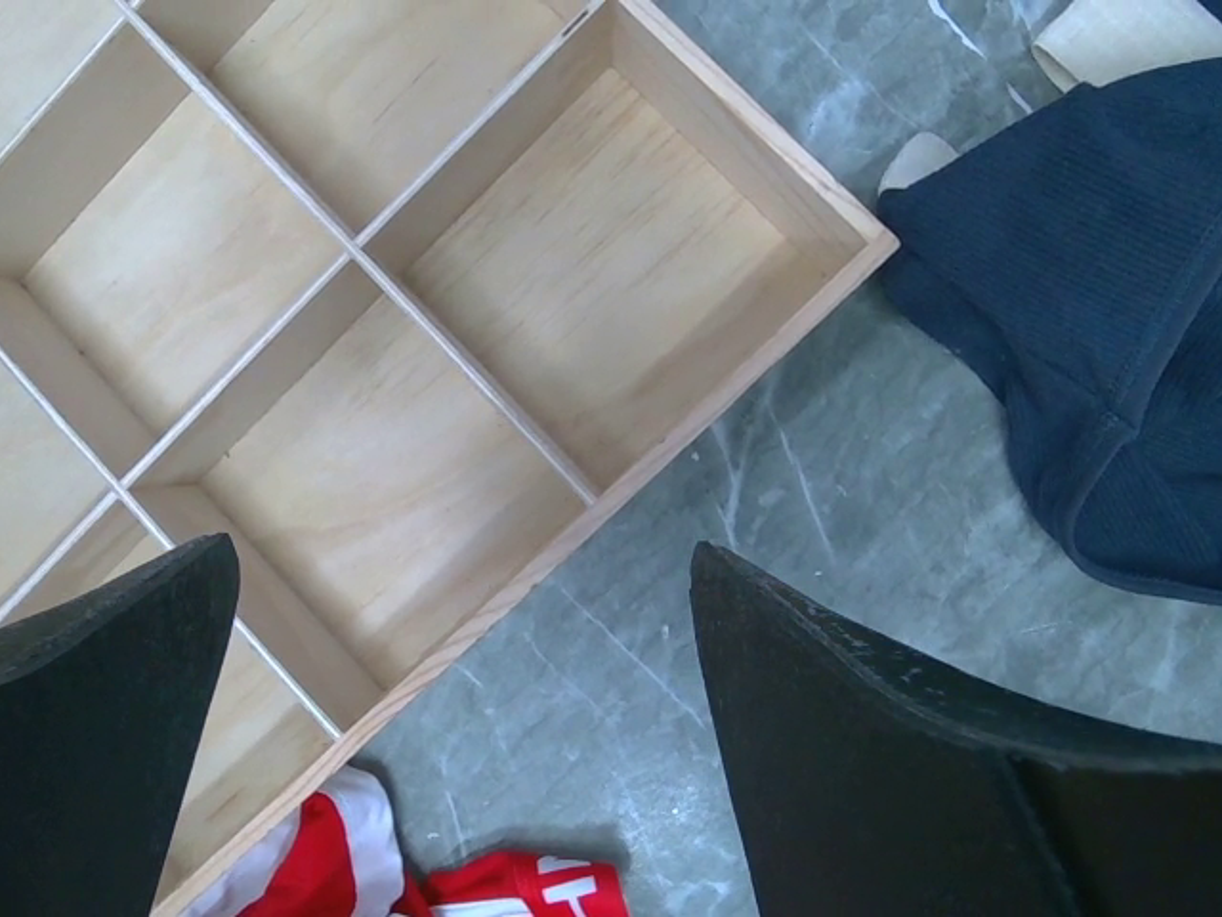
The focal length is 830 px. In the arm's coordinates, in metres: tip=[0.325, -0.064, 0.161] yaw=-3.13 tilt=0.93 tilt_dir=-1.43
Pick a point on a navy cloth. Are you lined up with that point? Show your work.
Navy cloth: pixel (1100, 262)
Where the gripper would land if lowered straight down: (543, 525)
Offset right in the picture: about 0.150 m
Offset up in the picture: about 0.073 m
Picture right, in the arm's axes = (cos(yaw), sin(yaw)) = (cos(-3.13), sin(-3.13)) = (-1.000, -0.012)
Picture up, in the arm's axes = (-sin(yaw), cos(yaw)) = (0.012, -1.000)
Move = offset right * picture right + offset up * picture up = 0.150 * (-1.000, -0.012) + 0.073 * (0.012, -1.000) = (-0.149, -0.075) m
Target = tip + move = (0.325, -0.064) + (-0.149, -0.075) = (0.176, -0.139) m
Length of the move = sqrt((-0.149)^2 + (-0.075)^2) = 0.167 m
Lined up (within 0.02 m)? 0.167 >= 0.02, so no
